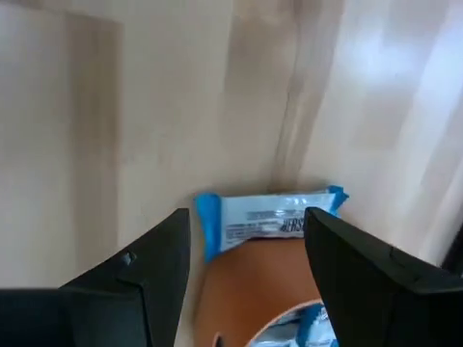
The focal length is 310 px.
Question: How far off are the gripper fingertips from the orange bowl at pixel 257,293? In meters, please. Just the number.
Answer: 0.053

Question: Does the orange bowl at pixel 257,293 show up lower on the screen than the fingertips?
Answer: yes

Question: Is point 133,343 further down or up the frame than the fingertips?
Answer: down

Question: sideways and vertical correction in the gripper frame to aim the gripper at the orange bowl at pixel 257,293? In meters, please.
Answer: 0.003 to the right / 0.049 down

